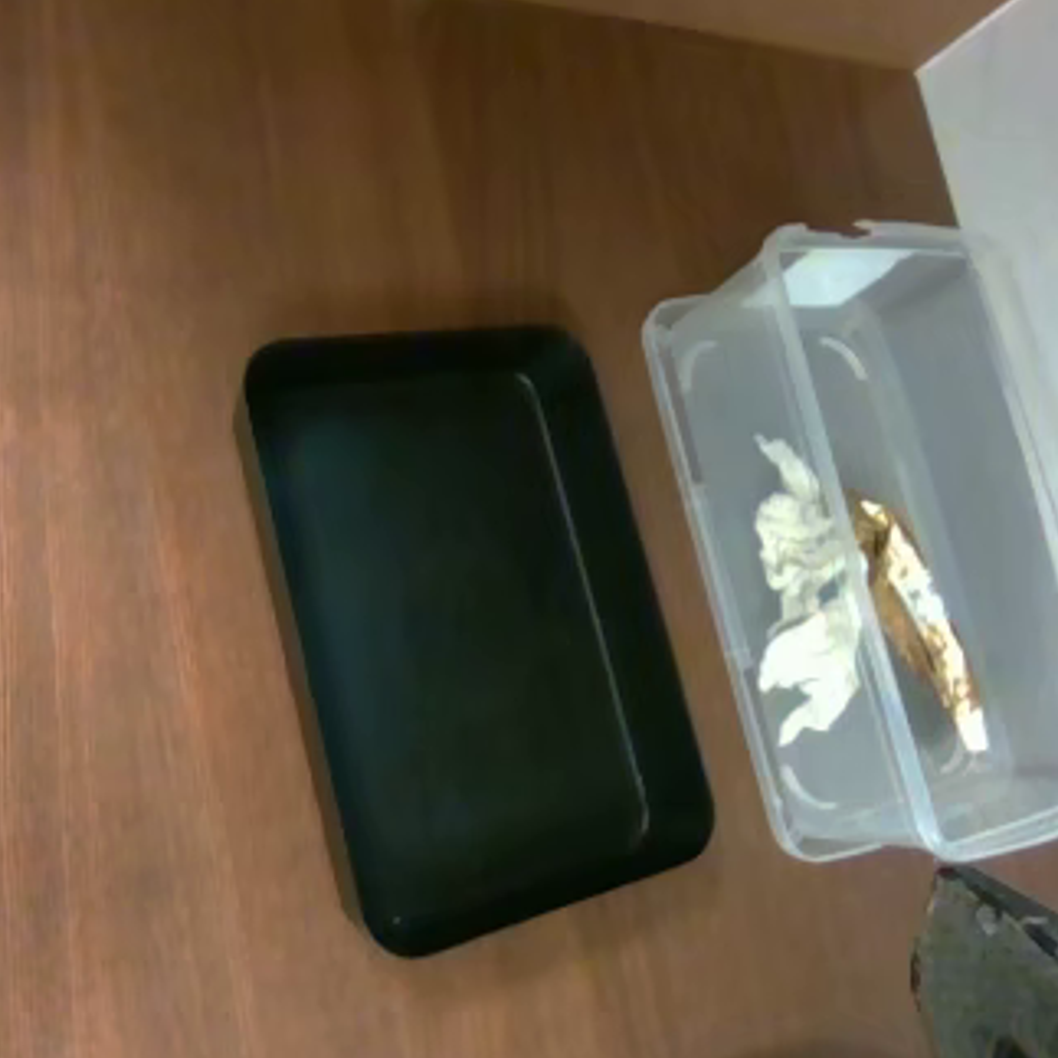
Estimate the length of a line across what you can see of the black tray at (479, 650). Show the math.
Actual size ≈ 27.9 cm
Edges: (392, 339), (546, 909)
Apparent size = √((546 − 392)² + (909 − 339)²) = 590 px
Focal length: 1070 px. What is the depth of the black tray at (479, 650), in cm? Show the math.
Distance = focal length × actual size ÷ apparent size = 1070 × 27.9 ÷ 590 = 50.6 cm
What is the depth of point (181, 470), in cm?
47.6
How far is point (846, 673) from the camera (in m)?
0.56
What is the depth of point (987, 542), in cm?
63.3
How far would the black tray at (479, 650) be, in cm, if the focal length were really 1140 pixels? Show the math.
Distance = focal length × actual size ÷ apparent size = 1140 × 27.9 ÷ 590 = 53.9 cm
